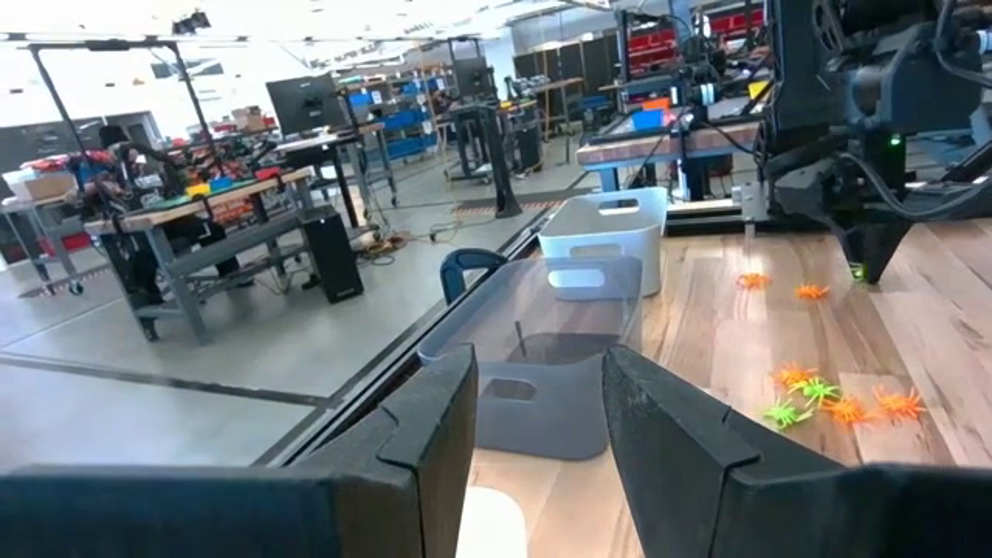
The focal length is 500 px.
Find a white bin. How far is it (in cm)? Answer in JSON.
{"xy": [628, 211], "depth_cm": 70.2}
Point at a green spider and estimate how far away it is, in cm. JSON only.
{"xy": [783, 413], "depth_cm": 34.9}
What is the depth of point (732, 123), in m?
1.64
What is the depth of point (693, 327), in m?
0.48
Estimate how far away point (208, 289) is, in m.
3.29
